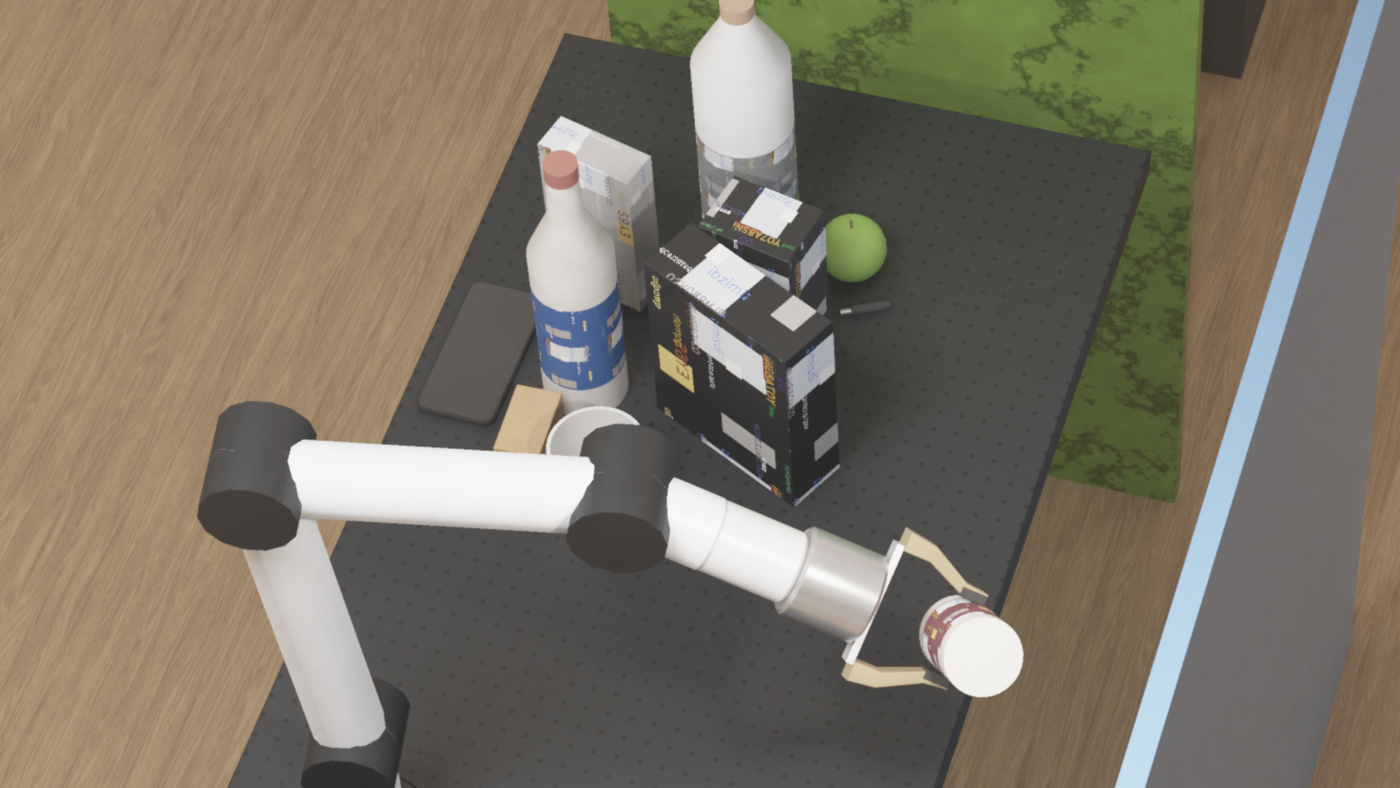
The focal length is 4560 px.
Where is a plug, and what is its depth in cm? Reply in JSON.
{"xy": [866, 308], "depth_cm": 408.5}
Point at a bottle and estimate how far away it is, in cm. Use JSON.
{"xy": [971, 646], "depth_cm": 337.2}
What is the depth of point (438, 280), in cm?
508.0
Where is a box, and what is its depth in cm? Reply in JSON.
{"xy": [743, 364], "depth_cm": 386.0}
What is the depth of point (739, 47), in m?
3.93
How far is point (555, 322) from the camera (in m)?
3.94
